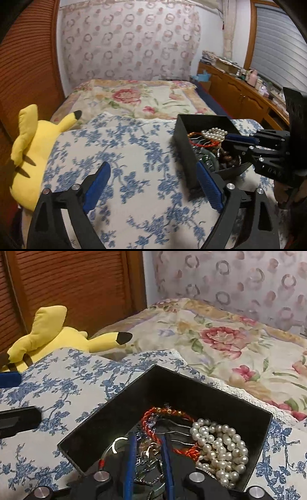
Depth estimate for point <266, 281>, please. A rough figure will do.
approximately 1.43 meters
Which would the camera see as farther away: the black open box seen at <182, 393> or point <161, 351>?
point <161, 351>
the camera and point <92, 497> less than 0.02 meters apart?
no
